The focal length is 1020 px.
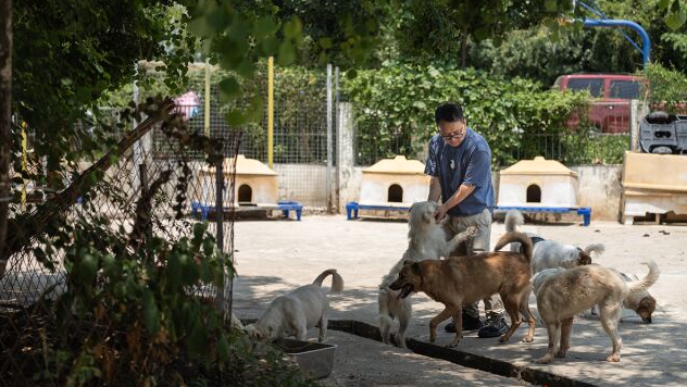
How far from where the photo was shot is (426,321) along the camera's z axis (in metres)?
9.38

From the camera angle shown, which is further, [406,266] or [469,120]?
[469,120]

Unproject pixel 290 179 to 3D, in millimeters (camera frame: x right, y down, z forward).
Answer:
(-1092, -281, 21095)

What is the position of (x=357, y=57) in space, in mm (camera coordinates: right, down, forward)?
(62, -622, 4644)

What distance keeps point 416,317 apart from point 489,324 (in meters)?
1.02

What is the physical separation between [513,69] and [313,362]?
30.8m

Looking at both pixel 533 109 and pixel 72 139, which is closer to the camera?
pixel 72 139

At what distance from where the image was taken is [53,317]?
16.3 ft

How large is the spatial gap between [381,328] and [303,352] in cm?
191

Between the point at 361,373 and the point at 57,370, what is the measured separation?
9.45 feet

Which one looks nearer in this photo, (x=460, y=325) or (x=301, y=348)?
(x=301, y=348)

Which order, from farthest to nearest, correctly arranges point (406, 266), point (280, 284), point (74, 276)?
point (280, 284)
point (406, 266)
point (74, 276)

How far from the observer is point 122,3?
7895mm

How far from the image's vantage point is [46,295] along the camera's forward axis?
200 inches

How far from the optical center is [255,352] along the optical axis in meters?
6.10

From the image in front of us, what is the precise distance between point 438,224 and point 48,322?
4315mm

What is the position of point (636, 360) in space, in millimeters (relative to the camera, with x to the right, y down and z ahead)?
(2135, 1216, 7421)

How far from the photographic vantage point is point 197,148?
502 cm

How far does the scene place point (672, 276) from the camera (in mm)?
11778

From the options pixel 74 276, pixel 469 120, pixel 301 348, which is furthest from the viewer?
pixel 469 120

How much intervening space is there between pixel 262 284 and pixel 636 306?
14.4 feet

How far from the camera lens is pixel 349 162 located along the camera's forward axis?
20827 millimetres

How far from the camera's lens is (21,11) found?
6.25 m
